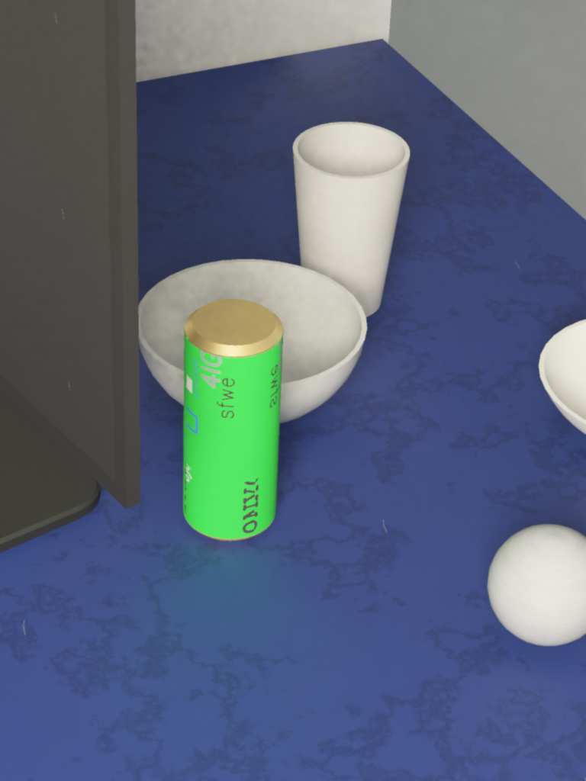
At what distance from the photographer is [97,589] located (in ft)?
3.508

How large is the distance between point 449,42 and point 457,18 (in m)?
0.090

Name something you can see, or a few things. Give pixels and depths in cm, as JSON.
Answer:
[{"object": "can", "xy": [231, 418], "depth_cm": 105.1}]

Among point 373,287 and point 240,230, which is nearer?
point 373,287

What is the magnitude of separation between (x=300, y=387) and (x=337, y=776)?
0.261 metres

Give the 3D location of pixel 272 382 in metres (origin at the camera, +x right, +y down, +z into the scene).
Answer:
(-0.011, -0.004, 1.050)

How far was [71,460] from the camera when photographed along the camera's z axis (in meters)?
1.145

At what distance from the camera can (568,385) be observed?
4.001ft

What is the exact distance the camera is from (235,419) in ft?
3.448

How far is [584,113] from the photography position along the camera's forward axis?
2.927 metres

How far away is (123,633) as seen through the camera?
104.1 centimetres

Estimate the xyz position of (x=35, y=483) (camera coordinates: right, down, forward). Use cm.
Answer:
(-14.8, 5.4, 112.5)

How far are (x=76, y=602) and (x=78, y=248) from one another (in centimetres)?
27.0

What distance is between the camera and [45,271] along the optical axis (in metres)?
0.892

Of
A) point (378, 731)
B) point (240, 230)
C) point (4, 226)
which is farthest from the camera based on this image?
point (240, 230)

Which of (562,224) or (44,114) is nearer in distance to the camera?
(44,114)

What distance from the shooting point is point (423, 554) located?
3.620ft

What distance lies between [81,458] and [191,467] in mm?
160
